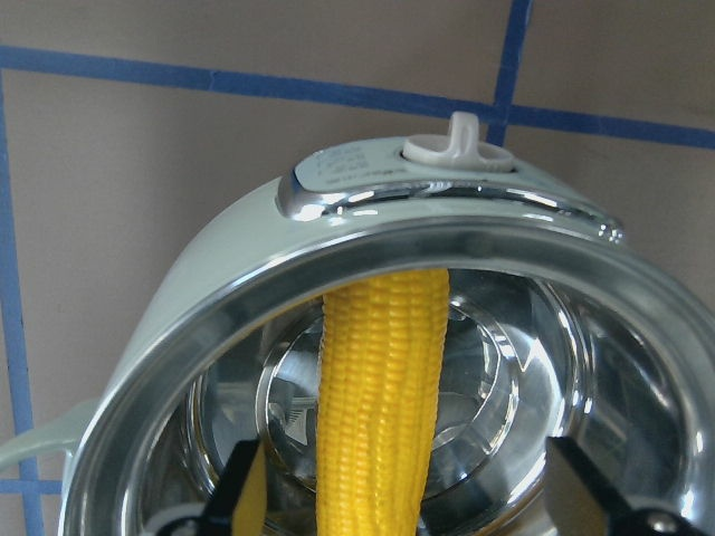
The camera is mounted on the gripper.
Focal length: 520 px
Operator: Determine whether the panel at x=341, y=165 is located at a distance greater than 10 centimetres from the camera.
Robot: yes
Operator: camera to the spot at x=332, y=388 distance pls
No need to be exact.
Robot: 21 centimetres
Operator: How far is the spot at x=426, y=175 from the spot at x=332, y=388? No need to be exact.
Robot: 10 centimetres
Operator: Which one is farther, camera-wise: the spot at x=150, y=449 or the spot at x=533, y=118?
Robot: the spot at x=533, y=118
